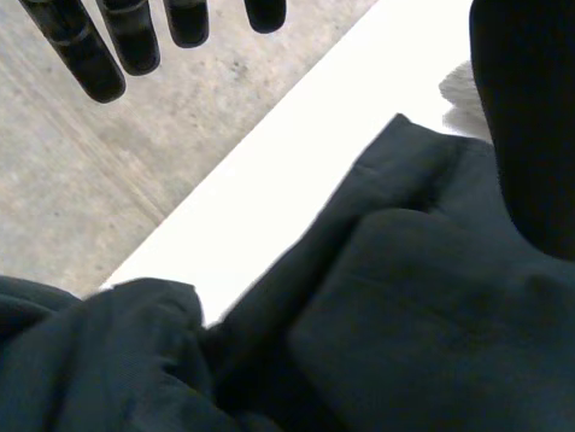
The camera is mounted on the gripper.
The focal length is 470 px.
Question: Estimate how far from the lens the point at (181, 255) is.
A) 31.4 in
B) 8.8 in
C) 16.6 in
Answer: C) 16.6 in

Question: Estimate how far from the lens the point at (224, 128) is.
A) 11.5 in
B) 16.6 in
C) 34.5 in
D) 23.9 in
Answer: D) 23.9 in

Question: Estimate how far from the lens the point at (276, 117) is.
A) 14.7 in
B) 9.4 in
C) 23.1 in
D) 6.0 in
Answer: C) 23.1 in

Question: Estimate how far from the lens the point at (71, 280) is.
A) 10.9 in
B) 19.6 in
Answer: B) 19.6 in

